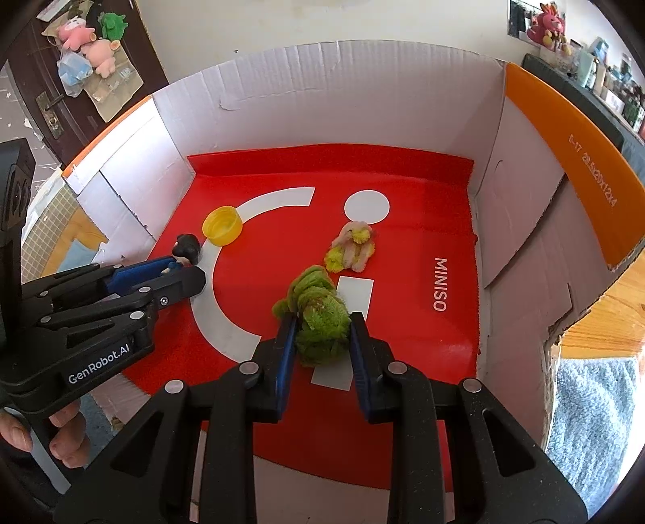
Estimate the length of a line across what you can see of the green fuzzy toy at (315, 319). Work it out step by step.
Actual size ≈ 4.3 cm
Endpoints: (293, 281), (337, 358)
Apparent size = √((337 - 293)² + (358 - 281)²) = 89 px
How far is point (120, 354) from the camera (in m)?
0.069
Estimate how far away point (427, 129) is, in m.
0.140
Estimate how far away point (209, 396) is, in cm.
6.4
